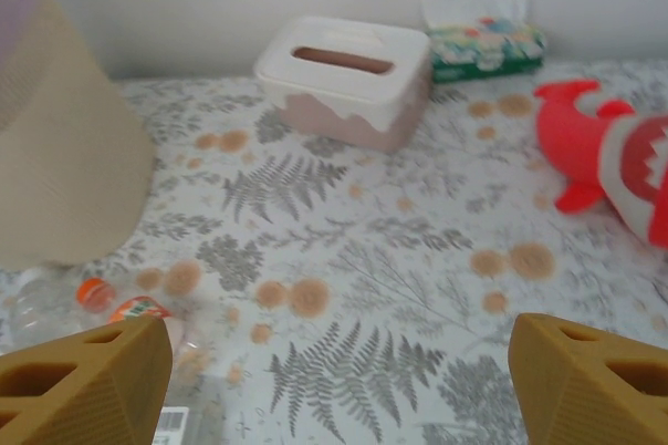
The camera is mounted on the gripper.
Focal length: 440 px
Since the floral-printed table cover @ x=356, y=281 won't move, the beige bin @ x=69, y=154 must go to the right in the image to meet it.
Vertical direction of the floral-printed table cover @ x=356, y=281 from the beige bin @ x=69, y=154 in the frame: down
